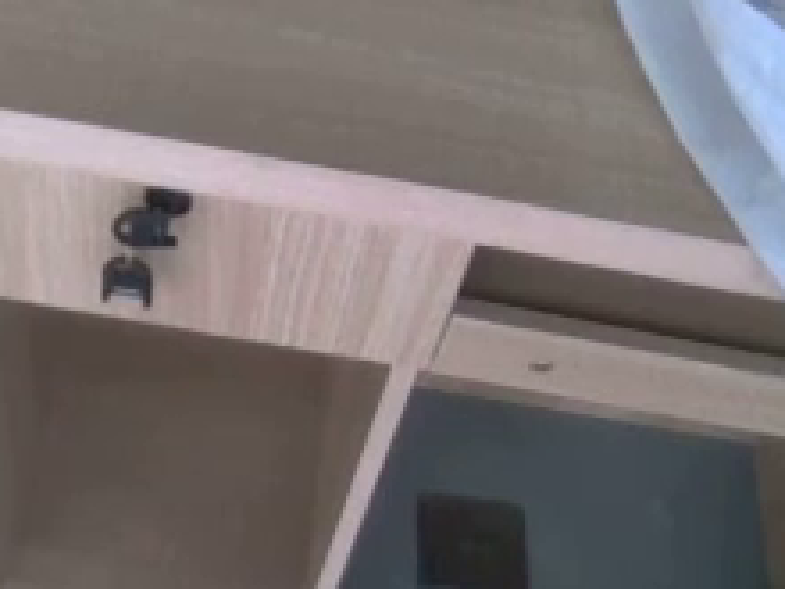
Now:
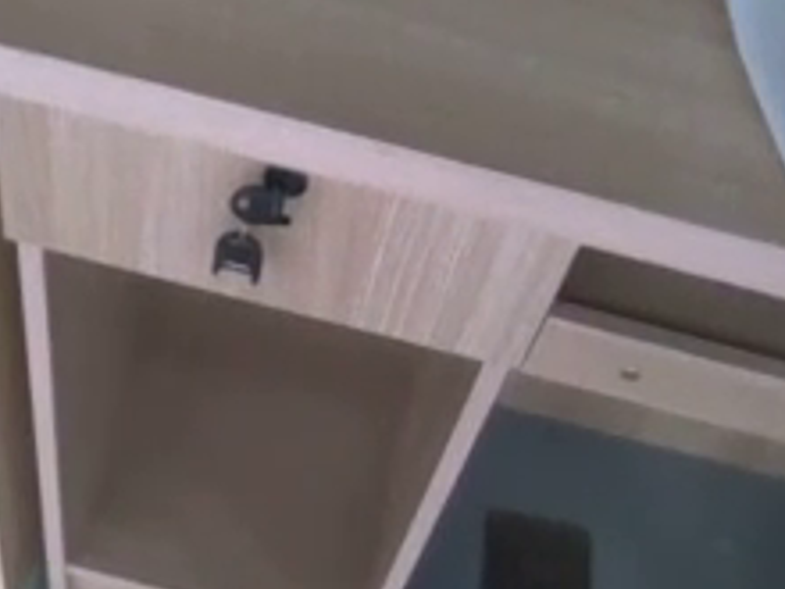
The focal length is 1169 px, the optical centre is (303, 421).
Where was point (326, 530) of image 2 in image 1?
[256, 533]
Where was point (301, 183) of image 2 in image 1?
[184, 203]
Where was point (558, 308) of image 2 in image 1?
[460, 307]
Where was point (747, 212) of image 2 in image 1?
[644, 197]
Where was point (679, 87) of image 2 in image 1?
[565, 72]
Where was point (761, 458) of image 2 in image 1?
[684, 419]
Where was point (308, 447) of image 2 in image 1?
[231, 451]
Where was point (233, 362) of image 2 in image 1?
[148, 370]
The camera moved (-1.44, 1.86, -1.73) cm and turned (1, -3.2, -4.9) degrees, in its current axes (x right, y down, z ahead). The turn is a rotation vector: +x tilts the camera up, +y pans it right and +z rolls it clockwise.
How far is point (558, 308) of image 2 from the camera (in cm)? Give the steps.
Match in image 1: (460, 307)
Lens distortion: small
With the camera's turn undone = (460, 307) rotated by (-1, 3.2, 4.9) degrees = (535, 343)
Disparity in y = 343 - 308 = 35 px
Pixels from centre = 343 - 421 = -78 px
Depth = (focal length * move down - pixels from centre * move ahead) / disparity = (1169 * 1.86 - (-78) * (-1.73)) / 35 = (2174.34 - 134.94) / 35 = 2039.4 / 35 = 58.3 cm
